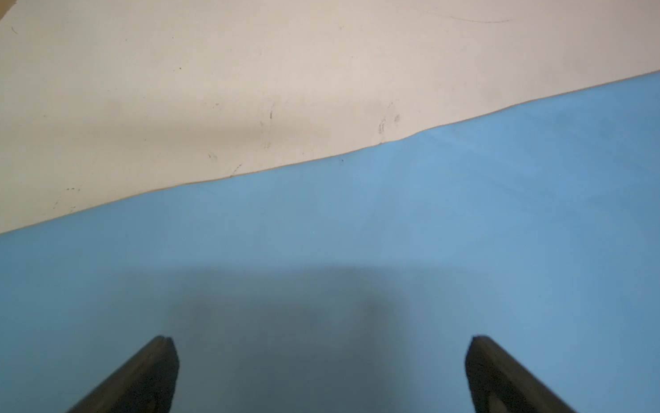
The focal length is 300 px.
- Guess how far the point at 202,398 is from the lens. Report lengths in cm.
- 12.6 cm
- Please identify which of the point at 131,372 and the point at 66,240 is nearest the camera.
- the point at 131,372
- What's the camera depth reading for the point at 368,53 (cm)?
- 21.9 cm
